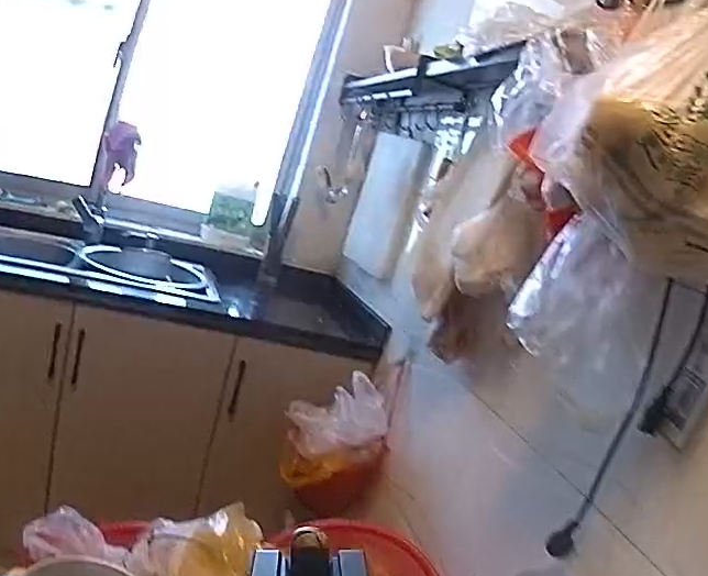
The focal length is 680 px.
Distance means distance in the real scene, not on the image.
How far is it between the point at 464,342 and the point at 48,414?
0.932 m

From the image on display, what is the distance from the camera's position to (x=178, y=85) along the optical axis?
1.949 metres

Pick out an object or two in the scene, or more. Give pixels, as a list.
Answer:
- window (141, 39)

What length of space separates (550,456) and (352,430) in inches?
20.60

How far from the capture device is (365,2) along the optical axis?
194.6cm

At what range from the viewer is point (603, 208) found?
2.176 ft

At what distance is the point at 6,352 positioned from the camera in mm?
1349

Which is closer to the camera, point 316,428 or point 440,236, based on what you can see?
point 440,236

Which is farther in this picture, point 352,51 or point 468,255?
point 352,51

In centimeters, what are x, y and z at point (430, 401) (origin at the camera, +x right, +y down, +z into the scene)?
(14.9, 21.9, 129.8)

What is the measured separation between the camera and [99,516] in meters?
1.493

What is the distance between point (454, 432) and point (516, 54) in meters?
0.657

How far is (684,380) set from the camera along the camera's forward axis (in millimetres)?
696

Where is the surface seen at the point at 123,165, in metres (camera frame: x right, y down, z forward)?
(-0.578, -0.326, 1.642)

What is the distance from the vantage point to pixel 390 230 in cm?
167.5

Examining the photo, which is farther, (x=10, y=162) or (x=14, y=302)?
(x=10, y=162)

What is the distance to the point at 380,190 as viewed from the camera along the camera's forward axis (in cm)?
176.5

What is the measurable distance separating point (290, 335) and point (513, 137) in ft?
2.493
